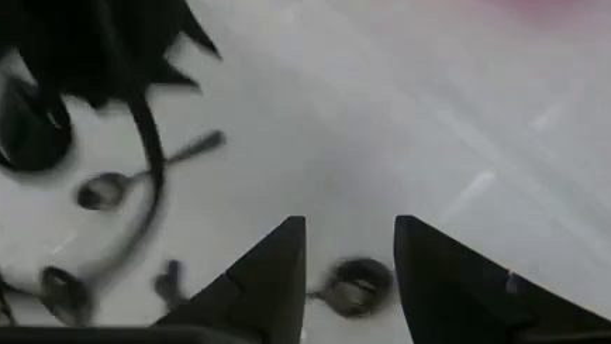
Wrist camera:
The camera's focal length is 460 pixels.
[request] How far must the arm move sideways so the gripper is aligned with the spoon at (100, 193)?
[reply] left 21.5 centimetres
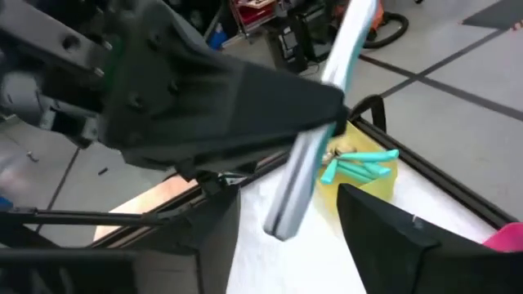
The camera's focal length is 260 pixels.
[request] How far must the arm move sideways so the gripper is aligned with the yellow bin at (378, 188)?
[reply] right 18.0 centimetres
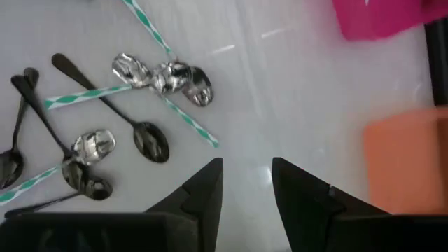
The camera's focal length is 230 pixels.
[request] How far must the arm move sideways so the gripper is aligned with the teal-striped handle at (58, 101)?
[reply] left 23.6 centimetres
